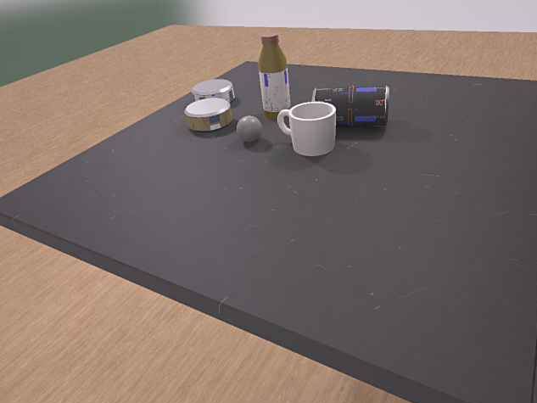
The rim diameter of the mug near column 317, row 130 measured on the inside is 63 mm.
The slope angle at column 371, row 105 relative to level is 65°.
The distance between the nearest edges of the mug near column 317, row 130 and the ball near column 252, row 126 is 28 mm.
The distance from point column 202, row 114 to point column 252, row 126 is 115 mm.
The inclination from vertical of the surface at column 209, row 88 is 89°.
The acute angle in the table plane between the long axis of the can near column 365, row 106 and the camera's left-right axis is 13°.
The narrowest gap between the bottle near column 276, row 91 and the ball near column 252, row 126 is 67 mm.
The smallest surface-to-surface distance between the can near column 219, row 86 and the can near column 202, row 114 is 27 mm.
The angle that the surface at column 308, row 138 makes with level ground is 87°.
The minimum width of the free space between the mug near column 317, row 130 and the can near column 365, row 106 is 11 mm.
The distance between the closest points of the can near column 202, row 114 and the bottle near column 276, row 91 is 60 mm.
